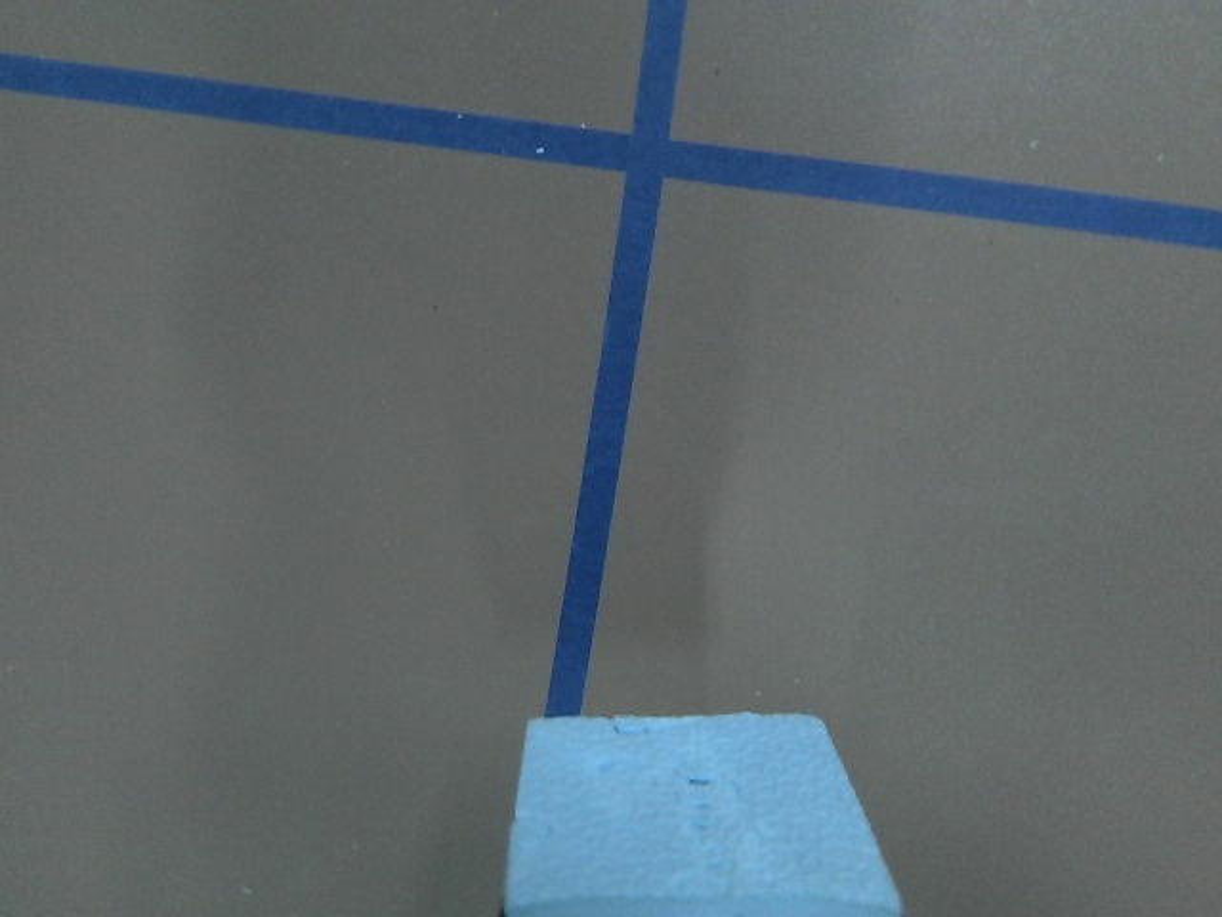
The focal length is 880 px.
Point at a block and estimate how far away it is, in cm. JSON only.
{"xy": [646, 816], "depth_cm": 12.5}
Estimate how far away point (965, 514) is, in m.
0.237
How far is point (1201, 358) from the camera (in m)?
0.230
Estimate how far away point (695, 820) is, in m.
0.125
